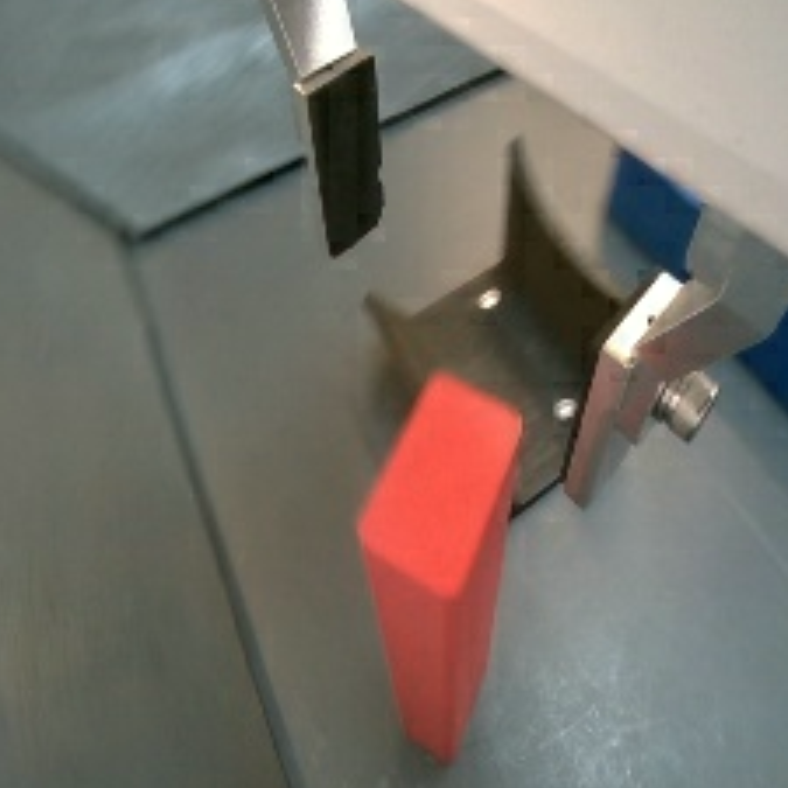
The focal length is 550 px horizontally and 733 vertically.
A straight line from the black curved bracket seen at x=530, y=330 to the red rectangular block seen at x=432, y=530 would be 9.2in long.
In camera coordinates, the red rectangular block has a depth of 4.9in.
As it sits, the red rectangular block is 5.9in tall.
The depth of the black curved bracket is 13.4in.
